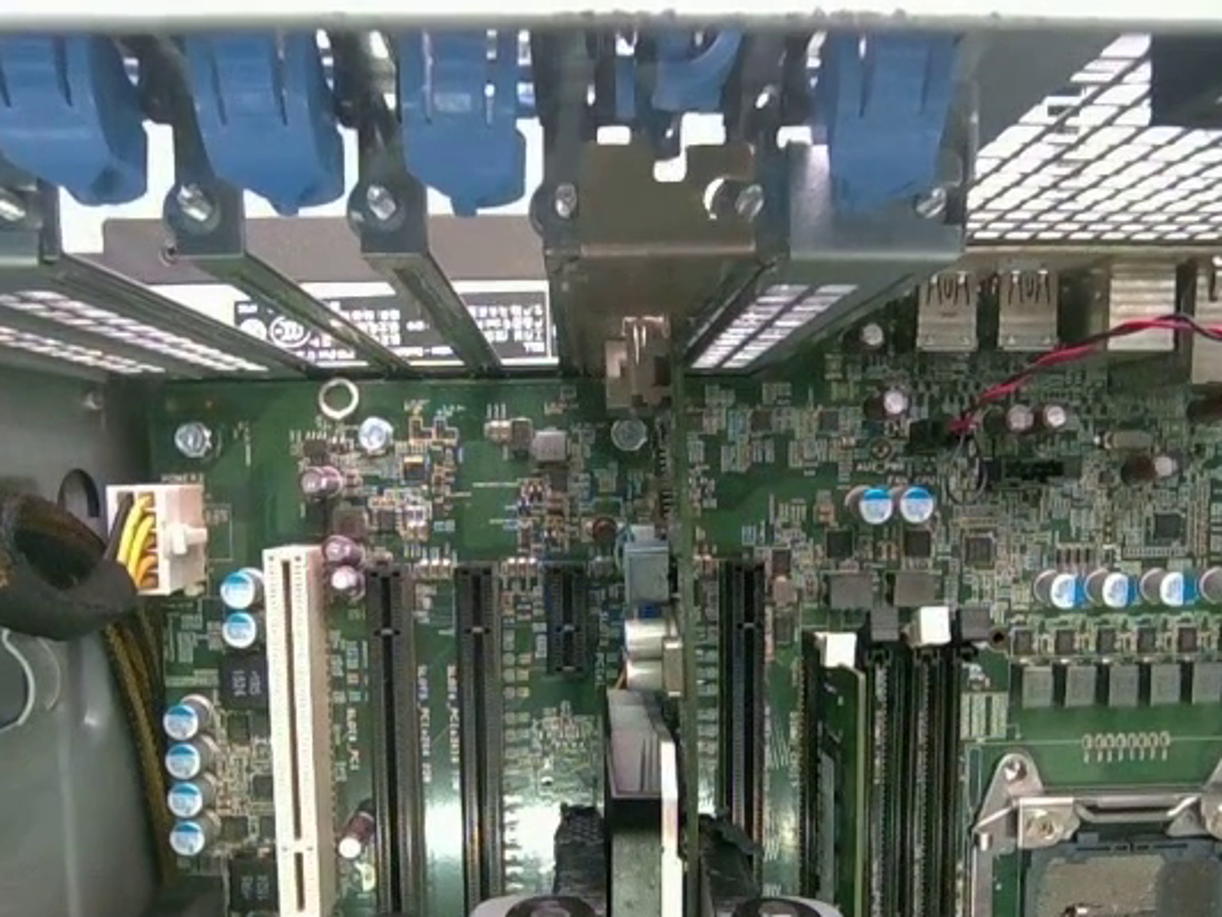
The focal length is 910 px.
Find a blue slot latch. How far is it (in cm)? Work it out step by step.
Pixel: (446, 99)
Edges: (403, 126), (515, 115)
Apparent span = √((515 − 403)² + (126 − 115)²) = 113 px
Physical span ≈ 1.1 cm
Distance from the camera = focal length × physical span ÷ apparent span = 910 × 1.1 ÷ 113 = 8.9 cm
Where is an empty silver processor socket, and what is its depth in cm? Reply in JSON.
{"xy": [1124, 883], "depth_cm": 22.1}
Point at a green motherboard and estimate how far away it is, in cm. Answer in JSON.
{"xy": [515, 665], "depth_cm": 21.4}
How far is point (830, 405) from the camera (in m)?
0.211
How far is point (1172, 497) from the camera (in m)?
0.215
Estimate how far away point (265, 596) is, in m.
0.200
